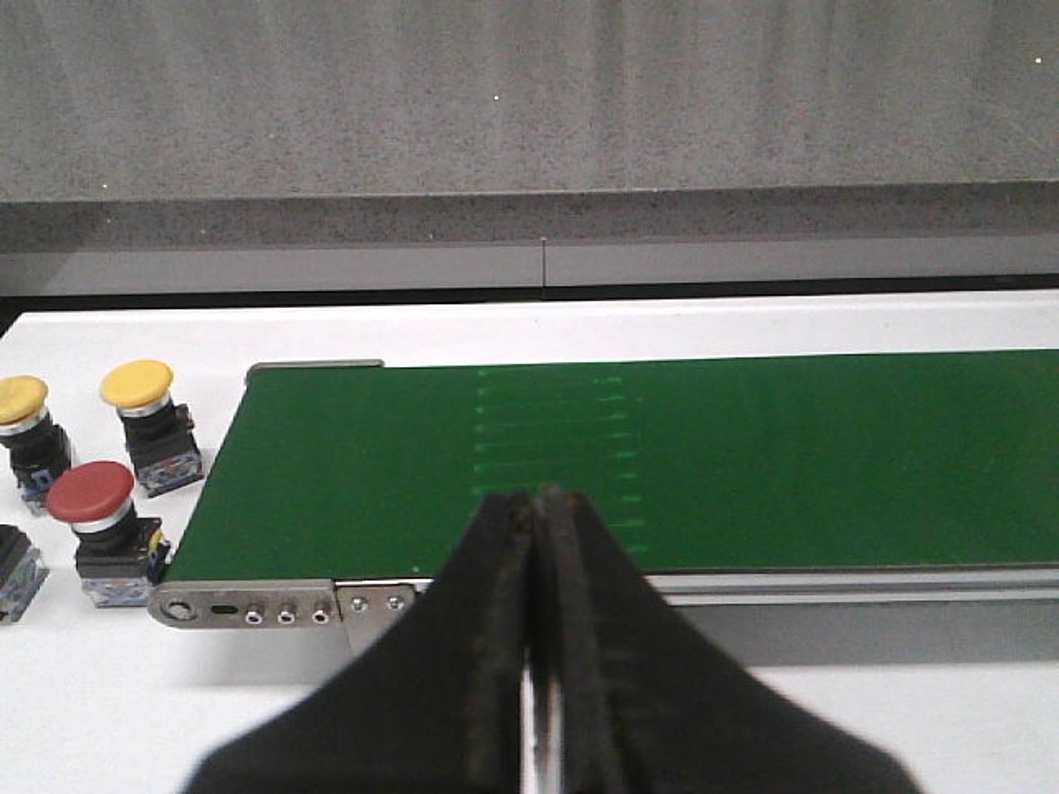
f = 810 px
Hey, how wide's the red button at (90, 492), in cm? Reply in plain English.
The estimated width of the red button at (90, 492) is 3.7 cm.
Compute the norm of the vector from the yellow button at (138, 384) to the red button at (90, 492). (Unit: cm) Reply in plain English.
A string stretched from the yellow button at (138, 384) to the red button at (90, 492) would measure 8.3 cm.
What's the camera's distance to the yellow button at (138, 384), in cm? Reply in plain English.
The z-distance from the camera to the yellow button at (138, 384) is 45.3 cm.
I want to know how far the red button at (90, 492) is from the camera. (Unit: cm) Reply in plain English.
The red button at (90, 492) is at a depth of 38.8 cm.
